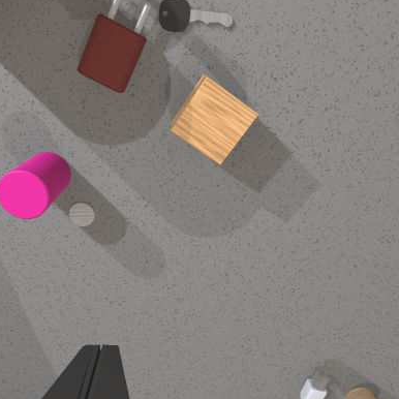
**Question:** Tell the distance of the fingers tips to the plug at pixel [113, 48]. Round it.
**Answer:** About 18 cm.

**Question:** The gripper needs to line up with the cylinder at pixel [33, 185]; what side-to-side move does that take? Round it.
**Answer:** Left by 7 cm.

**Question:** In gripper coordinates, how is the block offset from the fingertips? Round it.
**Answer:** Right by 5 cm / up by 6 cm / forward by 13 cm.

**Question:** How much more must the gripper move forward for its fingers to be level with the key? Round it.
**Answer:** About 17 cm.

**Question:** How much left-right adjustment before the fingers are lined up with the coin? Round it.
**Answer:** Left by 5 cm.

